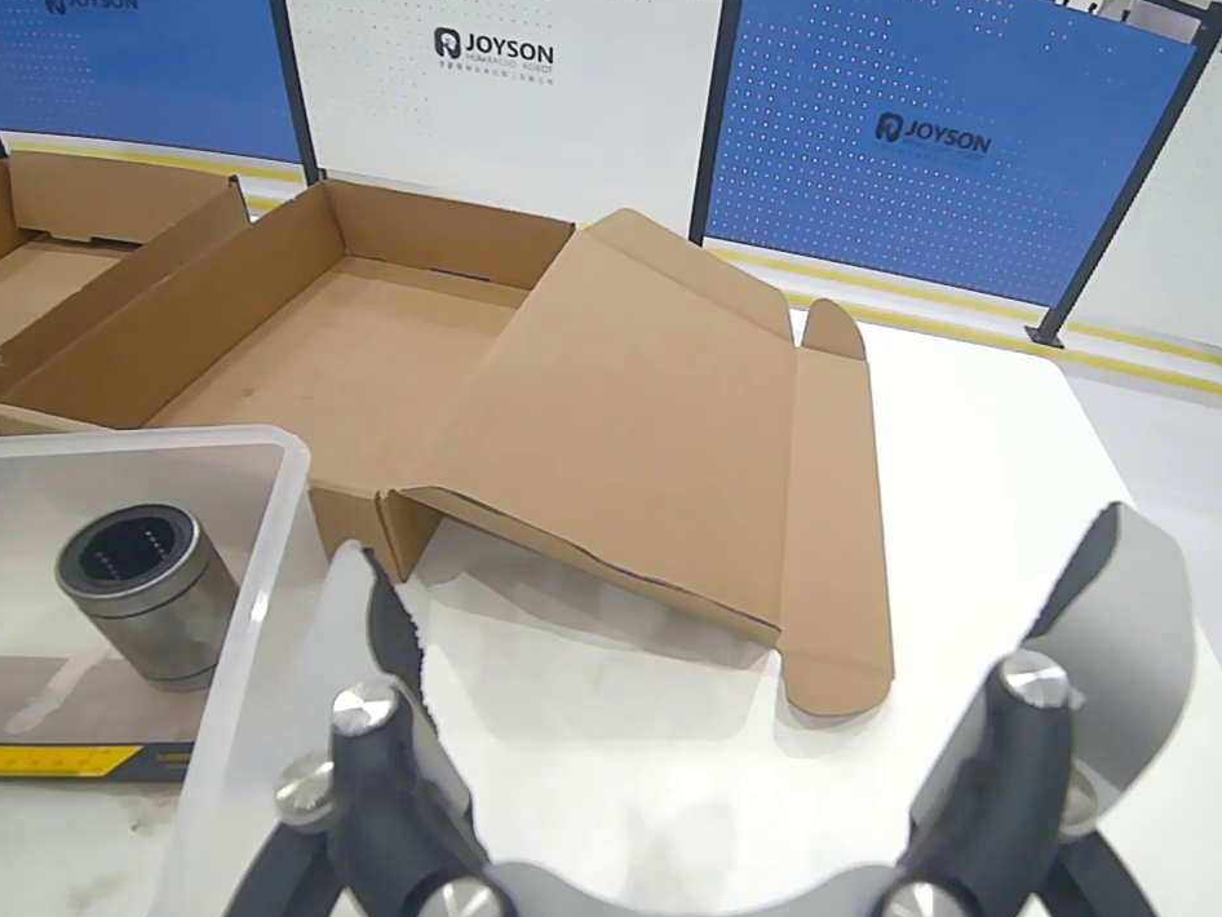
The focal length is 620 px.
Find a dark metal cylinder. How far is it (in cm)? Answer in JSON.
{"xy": [146, 575], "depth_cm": 22.4}
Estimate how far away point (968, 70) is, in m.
1.847
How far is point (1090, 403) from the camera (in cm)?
205.4
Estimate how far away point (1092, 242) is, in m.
2.152
